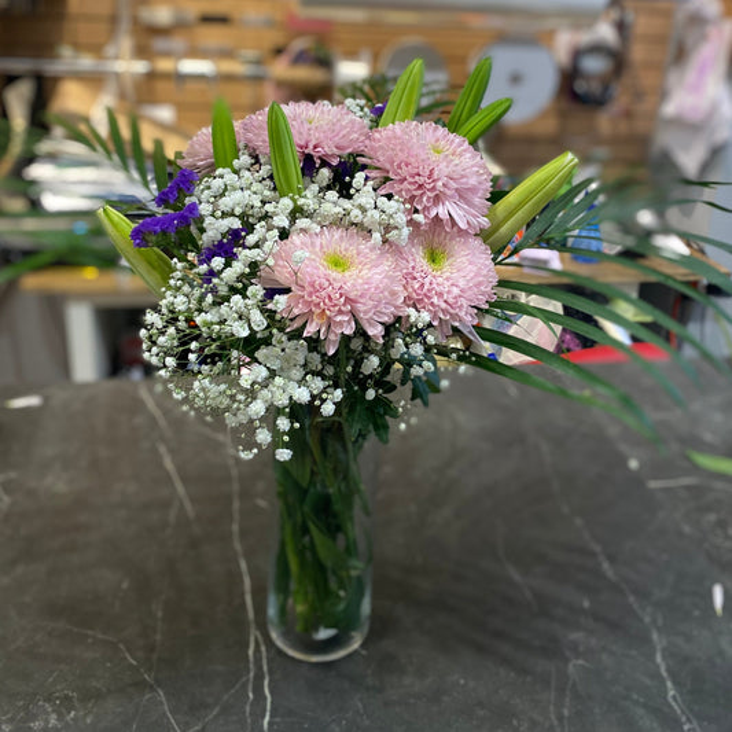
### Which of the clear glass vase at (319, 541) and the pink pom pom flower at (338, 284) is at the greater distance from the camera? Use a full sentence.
Ranking the clear glass vase at (319, 541) and the pink pom pom flower at (338, 284) by depth, the farther comes out as the clear glass vase.

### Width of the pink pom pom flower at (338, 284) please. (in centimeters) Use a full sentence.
The physical width of the pink pom pom flower at (338, 284) comes out to 11.0 cm.

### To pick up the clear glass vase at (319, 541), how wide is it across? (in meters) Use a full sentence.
The breadth of the clear glass vase at (319, 541) is about 0.090 m.

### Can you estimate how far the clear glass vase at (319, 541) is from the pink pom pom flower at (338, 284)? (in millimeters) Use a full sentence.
The segment joining the pink pom pom flower at (338, 284) and the clear glass vase at (319, 541) has a length of 315 mm.

